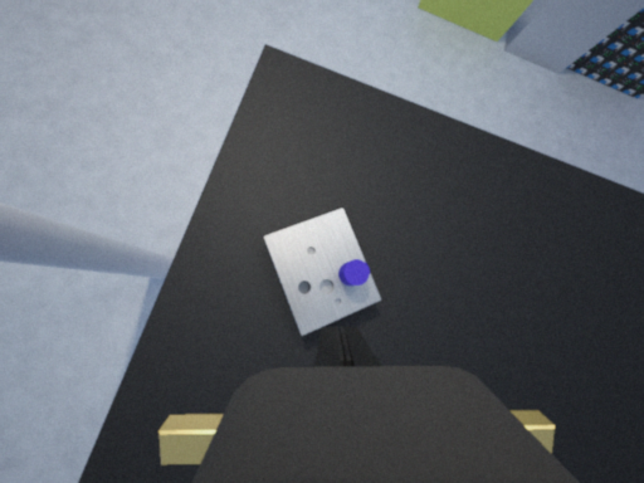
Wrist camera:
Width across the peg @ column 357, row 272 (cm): 3cm
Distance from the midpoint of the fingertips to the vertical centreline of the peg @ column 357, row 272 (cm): 7cm
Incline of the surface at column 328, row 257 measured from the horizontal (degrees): 0°
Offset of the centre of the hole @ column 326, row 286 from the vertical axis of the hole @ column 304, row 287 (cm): 3cm
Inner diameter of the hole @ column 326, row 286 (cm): 2cm
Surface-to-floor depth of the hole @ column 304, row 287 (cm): 3cm
